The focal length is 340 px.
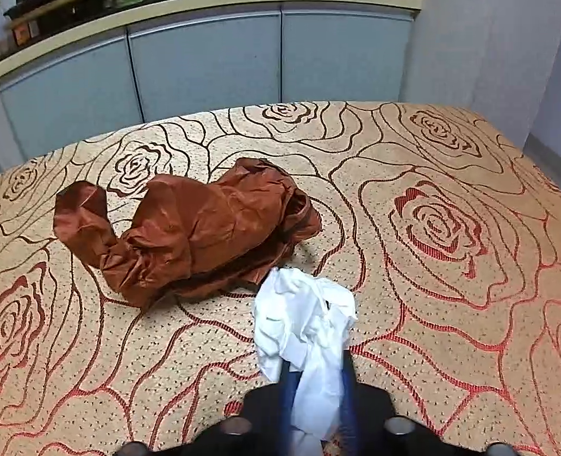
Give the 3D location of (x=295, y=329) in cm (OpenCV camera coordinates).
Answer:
(0.5, 3.5, 11.3)

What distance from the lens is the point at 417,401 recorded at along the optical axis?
10.9cm

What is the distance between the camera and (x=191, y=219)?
0.114 m

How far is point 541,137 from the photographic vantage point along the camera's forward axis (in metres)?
1.648

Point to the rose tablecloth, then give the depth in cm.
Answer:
[449, 312], 13.9 cm

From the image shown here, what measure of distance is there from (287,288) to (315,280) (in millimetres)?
11

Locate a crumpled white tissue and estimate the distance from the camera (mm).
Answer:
[305,320], 114 mm

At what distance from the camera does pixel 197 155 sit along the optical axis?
0.799 ft

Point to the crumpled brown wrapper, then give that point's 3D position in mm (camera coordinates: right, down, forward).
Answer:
[188, 233], at (-32, 1, 115)

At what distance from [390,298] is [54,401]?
16.4 centimetres

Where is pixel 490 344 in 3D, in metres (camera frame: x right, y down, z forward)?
(0.096, 0.050, 0.125)

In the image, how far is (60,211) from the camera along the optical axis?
10.4cm

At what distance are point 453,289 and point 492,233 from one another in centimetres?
6.1

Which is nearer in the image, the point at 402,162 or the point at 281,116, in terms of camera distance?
the point at 402,162

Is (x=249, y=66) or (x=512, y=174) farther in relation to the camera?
(x=249, y=66)

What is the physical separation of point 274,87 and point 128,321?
0.798 m

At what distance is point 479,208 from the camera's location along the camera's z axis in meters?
0.194

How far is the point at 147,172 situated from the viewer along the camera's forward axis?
0.758 feet

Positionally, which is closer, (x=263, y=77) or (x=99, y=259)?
(x=99, y=259)

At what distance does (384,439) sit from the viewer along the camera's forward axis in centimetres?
6.7
